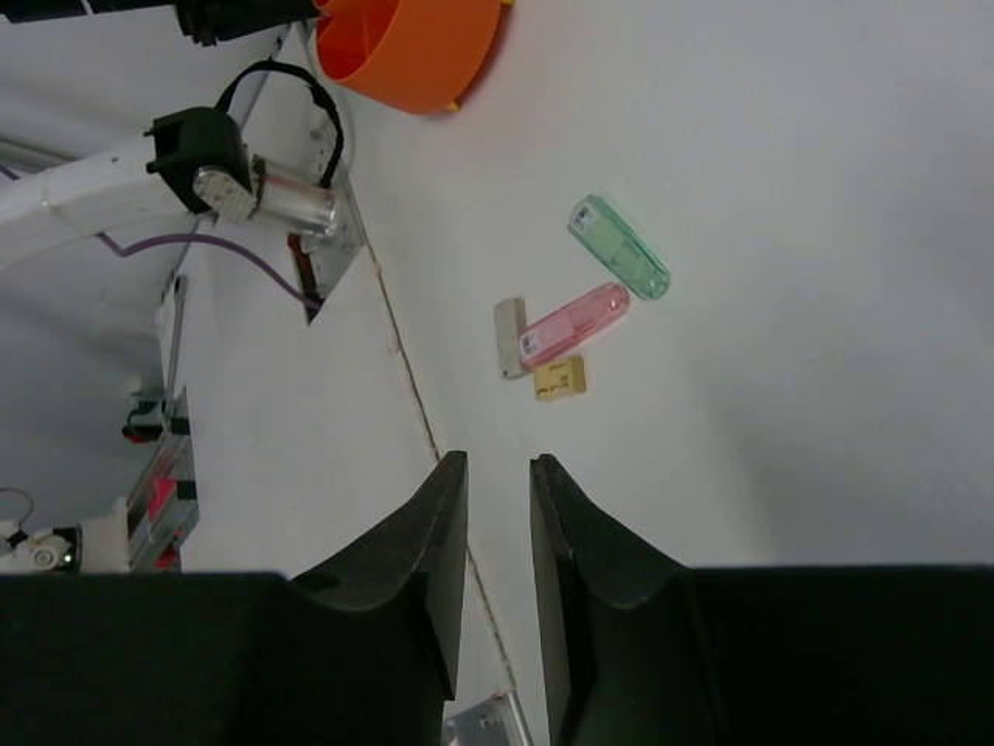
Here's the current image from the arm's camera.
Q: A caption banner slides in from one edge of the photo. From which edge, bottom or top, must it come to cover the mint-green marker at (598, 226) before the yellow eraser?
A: top
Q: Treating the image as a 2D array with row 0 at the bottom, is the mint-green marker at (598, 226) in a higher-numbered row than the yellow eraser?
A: yes
